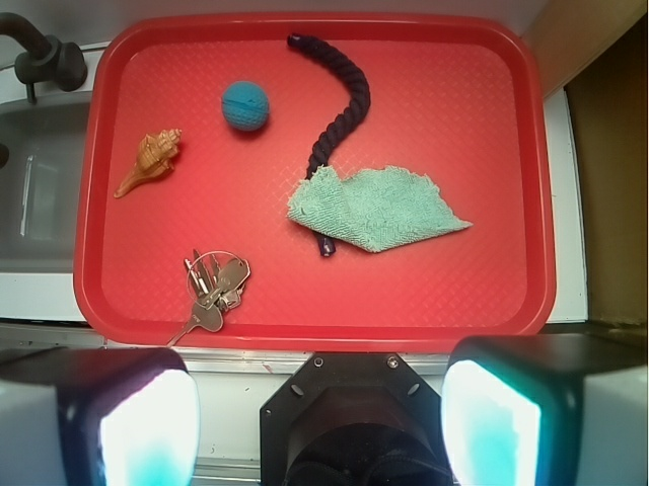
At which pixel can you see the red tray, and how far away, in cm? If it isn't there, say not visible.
(313, 334), 28 cm
